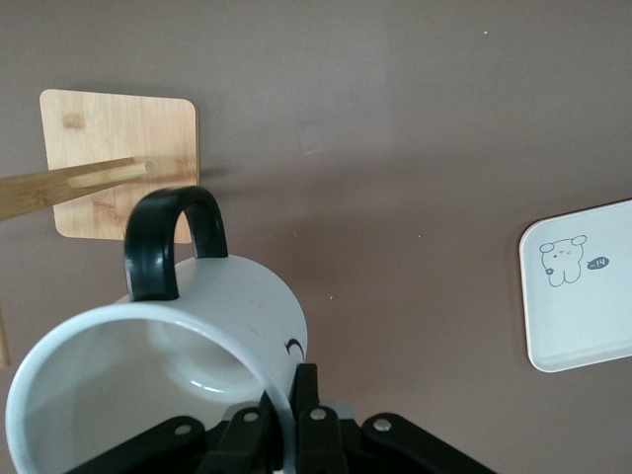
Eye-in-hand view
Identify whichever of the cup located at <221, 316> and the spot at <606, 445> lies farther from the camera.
spot at <606, 445>
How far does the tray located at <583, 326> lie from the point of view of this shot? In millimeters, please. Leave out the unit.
505
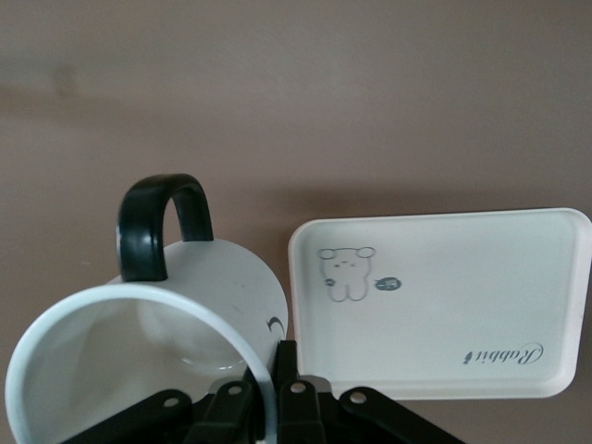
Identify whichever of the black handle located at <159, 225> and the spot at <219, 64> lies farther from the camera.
spot at <219, 64>
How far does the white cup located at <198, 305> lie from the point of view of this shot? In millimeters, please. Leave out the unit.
118
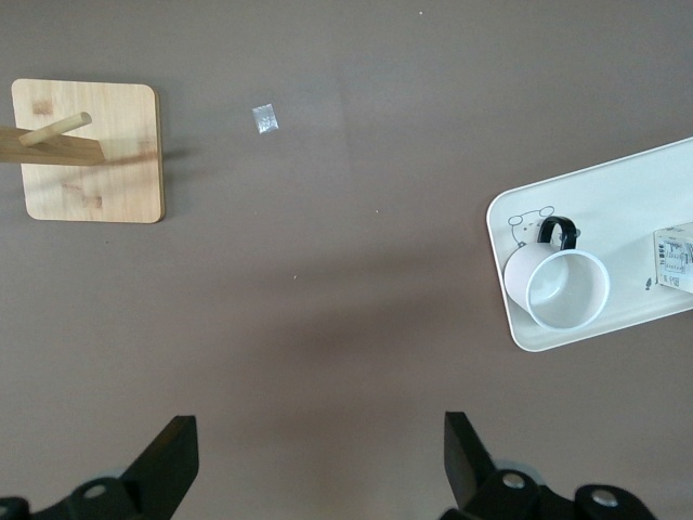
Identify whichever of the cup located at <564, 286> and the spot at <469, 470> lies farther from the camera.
cup located at <564, 286>
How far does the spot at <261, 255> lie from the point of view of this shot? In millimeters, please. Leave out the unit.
527
